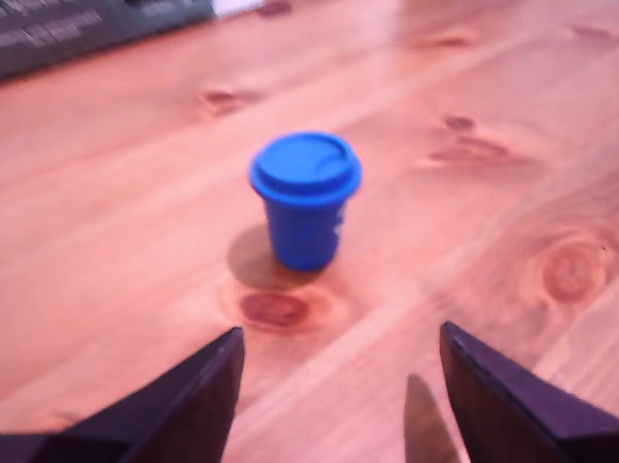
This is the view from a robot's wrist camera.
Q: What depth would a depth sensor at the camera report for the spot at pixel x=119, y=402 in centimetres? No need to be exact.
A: 9 cm.
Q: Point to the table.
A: x=531, y=113
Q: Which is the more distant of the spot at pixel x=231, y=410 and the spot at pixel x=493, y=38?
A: The spot at pixel x=493, y=38.
